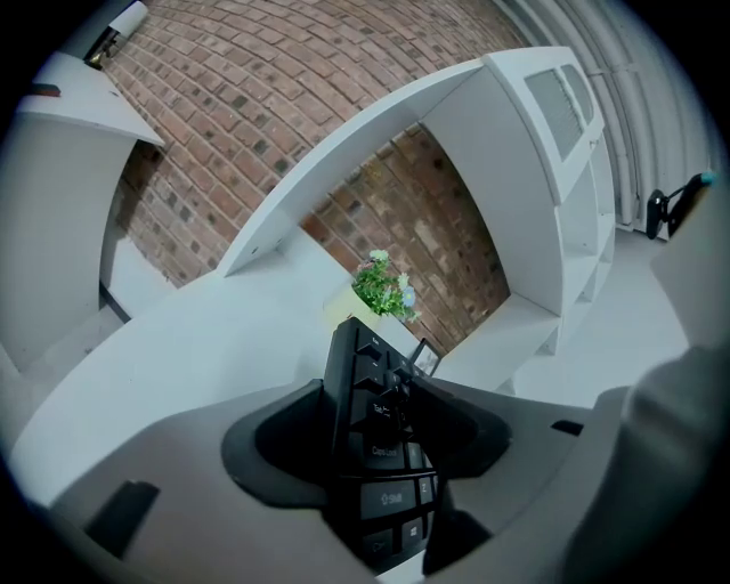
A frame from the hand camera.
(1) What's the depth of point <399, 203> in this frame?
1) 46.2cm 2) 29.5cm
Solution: 1
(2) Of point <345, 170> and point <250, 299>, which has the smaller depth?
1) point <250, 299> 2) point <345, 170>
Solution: 1
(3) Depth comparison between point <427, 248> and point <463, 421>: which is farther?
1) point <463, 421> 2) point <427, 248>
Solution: 2
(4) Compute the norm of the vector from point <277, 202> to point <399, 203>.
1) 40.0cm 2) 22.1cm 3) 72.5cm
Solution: 1
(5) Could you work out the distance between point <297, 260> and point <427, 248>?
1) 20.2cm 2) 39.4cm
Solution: 2
